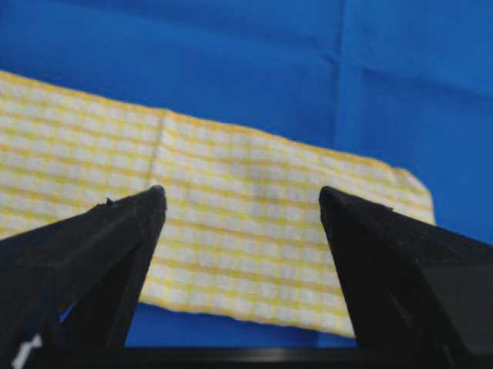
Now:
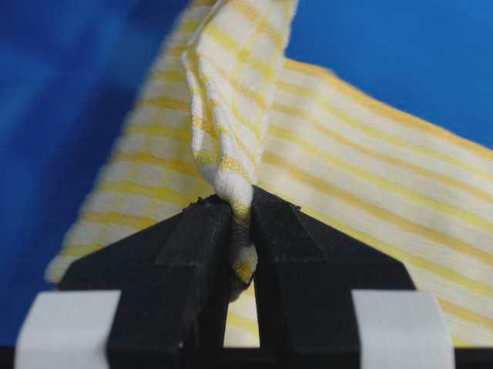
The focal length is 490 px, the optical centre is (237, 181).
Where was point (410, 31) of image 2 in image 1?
[189, 71]
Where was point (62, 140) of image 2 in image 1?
out of view
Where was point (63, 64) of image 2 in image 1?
out of view
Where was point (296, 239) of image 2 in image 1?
on the gripper
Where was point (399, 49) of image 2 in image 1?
[181, 85]
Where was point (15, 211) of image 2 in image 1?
out of view
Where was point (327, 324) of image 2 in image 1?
on the gripper
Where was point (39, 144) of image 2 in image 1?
out of view
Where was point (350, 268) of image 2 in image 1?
on the gripper
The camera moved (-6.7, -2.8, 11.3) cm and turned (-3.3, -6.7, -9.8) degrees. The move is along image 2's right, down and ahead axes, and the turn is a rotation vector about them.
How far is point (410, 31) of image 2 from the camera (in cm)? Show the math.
Match in image 1: (189, 71)
Lens distortion: small
Corrected for the turn = (189, 71) rotated by (3.3, 6.7, 9.8) degrees = (268, 40)
Shift in x = 268 - 410 = -142 px
Pixels from centre = 268 - 237 = 31 px
Depth = (focal length · move right - pixels from centre · move ahead) / shift = (490 · (-6.7) - 31 · 11.3) / (-142) = (-3283 - 350.3) / (-142) = -3633.3 / (-142) = 25.6 cm
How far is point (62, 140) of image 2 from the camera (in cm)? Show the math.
Match in image 1: out of view, so can't triangulate
Depth by eye ≈ 21.2 cm
